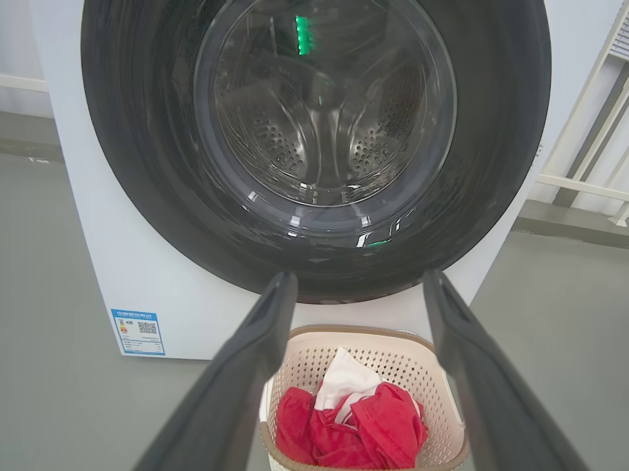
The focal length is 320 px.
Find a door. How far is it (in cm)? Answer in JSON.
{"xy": [496, 130], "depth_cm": 38.9}
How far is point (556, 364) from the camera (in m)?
0.835
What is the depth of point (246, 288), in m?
0.461
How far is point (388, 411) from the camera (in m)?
0.444
